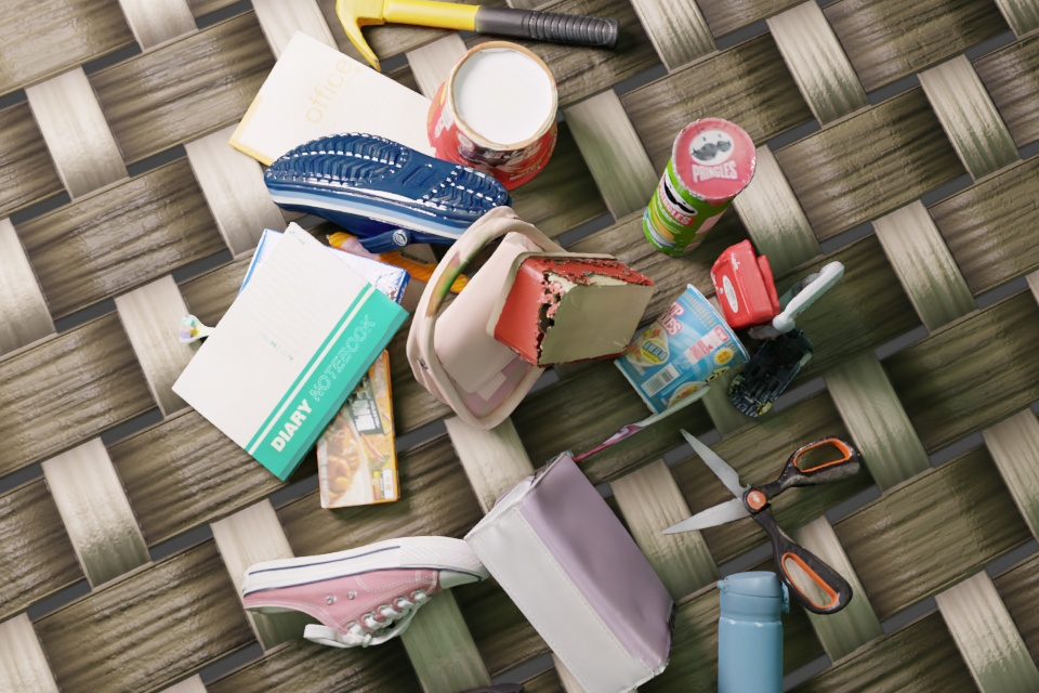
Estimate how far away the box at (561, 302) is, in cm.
90.8
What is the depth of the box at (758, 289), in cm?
94.6
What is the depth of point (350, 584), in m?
0.889
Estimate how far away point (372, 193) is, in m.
0.940
